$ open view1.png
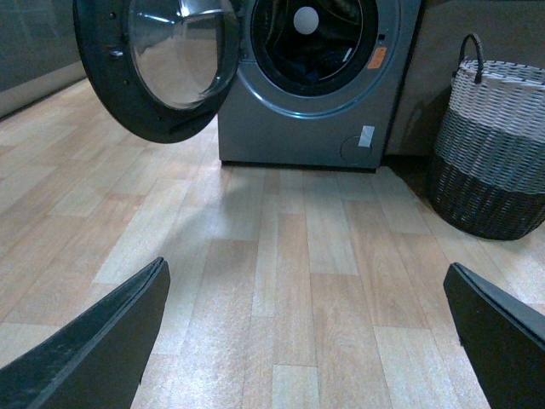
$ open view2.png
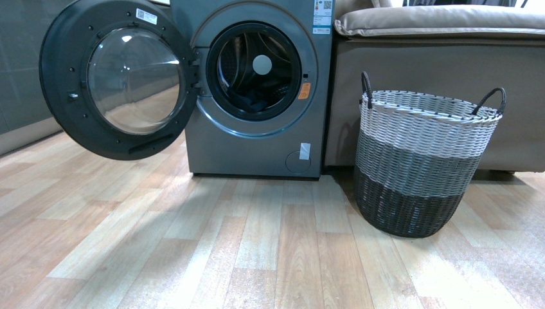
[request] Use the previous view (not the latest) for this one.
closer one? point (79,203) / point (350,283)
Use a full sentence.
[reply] Measured from the camera, the closer of point (79,203) and point (350,283) is point (350,283).
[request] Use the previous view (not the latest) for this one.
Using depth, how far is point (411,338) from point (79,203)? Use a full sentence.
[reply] The distance separating point (411,338) and point (79,203) is roughly 97.1 centimetres.
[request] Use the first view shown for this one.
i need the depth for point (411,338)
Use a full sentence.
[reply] Point (411,338) appears at a camera distance of 69.9 centimetres.
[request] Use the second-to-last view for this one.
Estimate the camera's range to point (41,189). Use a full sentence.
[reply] The scene depth at point (41,189) is 106.6 centimetres.
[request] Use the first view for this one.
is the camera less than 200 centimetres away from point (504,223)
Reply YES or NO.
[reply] YES
